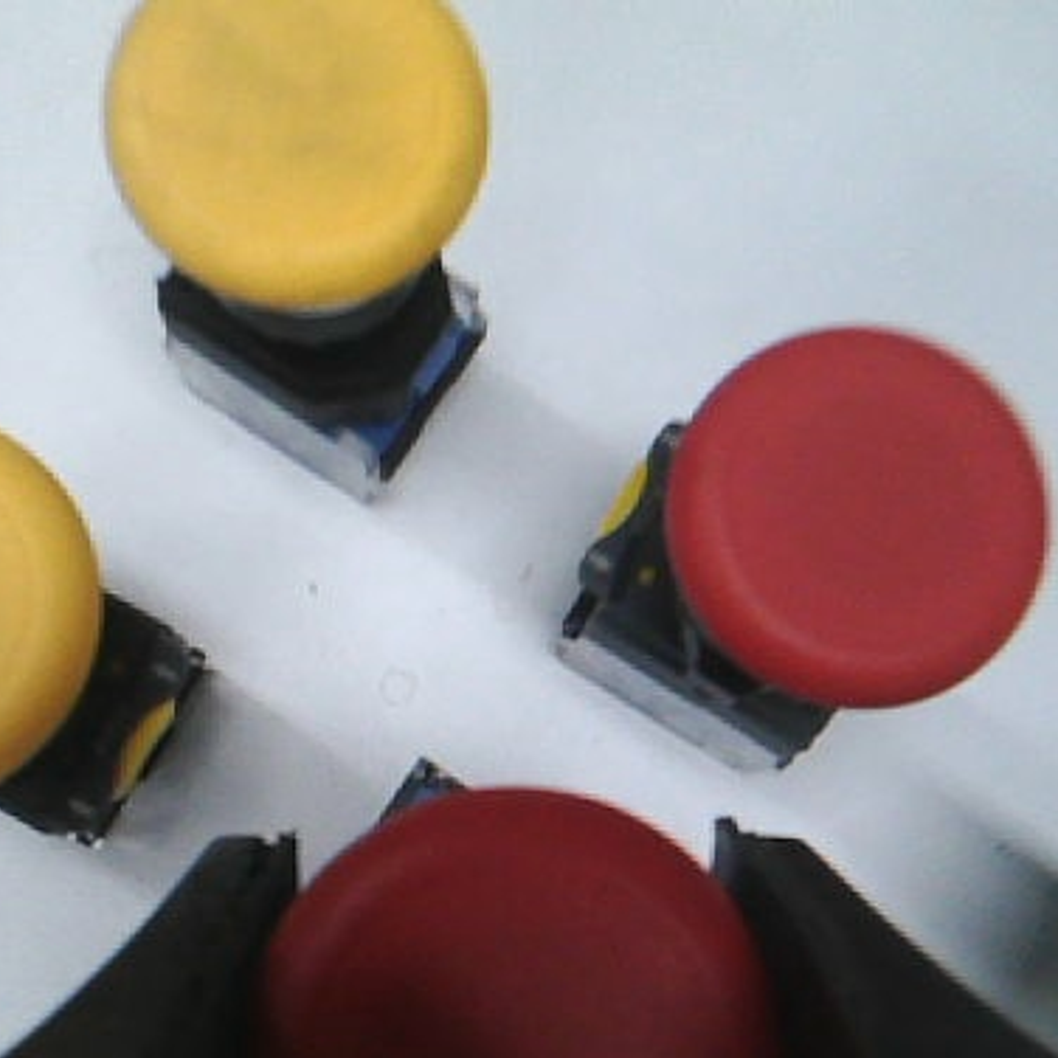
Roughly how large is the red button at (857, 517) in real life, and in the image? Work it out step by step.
Real size ≈ 3.8 cm
Endpoints: (668, 517), (1045, 517)
Apparent size = 1045 - 668 = 377 px
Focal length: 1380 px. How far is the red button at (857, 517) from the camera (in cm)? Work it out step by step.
Distance from the camera = focal length × real size / apparent size = 1380 × 3.8 / 377 = 13.9 cm
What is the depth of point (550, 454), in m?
0.215
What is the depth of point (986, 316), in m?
0.225
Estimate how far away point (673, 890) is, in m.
0.103
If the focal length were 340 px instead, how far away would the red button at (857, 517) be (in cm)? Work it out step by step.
Distance from the camera = focal length × real size / apparent size = 340 × 3.8 / 377 = 3.4 cm
